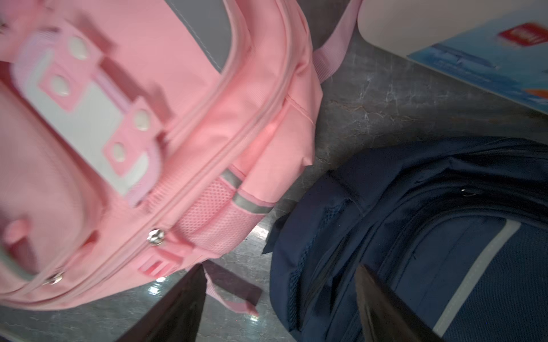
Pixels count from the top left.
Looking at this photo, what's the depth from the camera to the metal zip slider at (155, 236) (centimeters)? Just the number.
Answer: 15.2
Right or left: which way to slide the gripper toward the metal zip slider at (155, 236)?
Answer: left
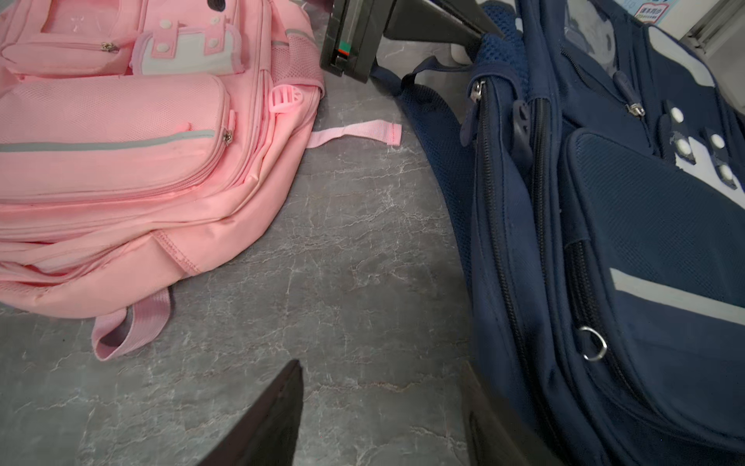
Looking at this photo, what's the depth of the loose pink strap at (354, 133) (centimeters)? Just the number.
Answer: 32.6
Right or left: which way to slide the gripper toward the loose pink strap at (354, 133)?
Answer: left
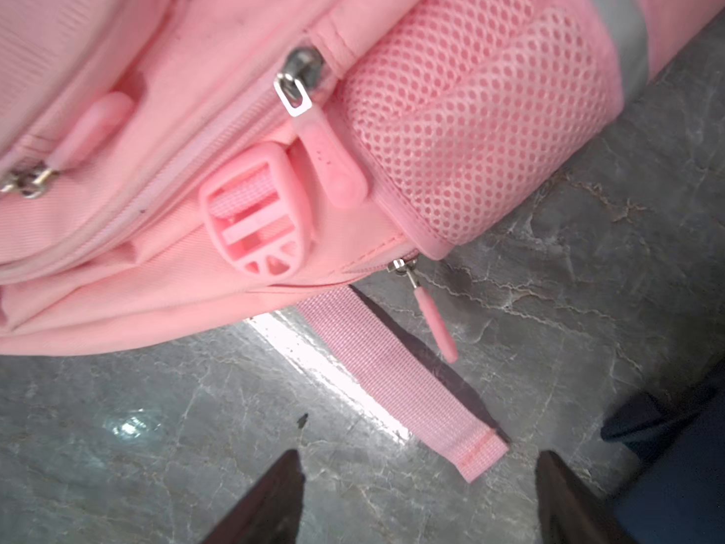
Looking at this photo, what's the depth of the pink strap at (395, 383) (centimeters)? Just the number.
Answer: 15.6
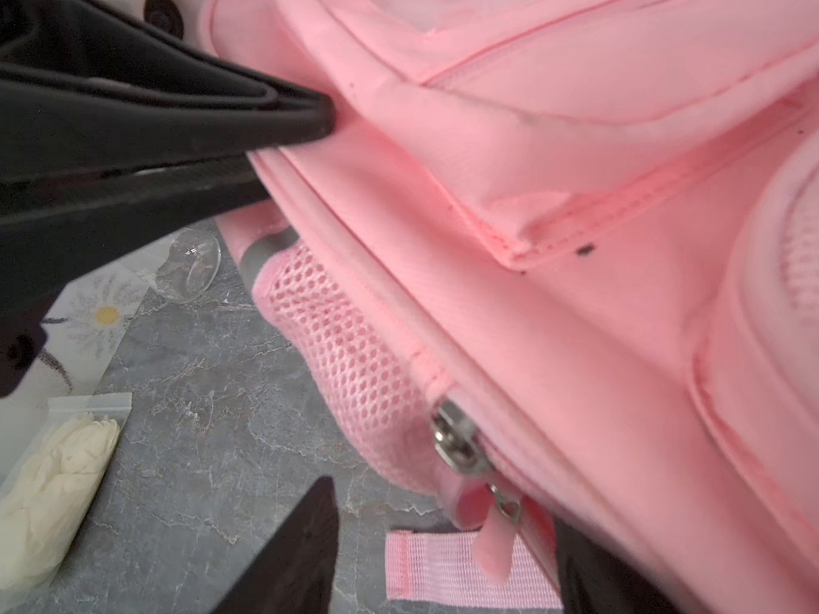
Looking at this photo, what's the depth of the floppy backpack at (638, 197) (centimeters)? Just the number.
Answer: 9.2
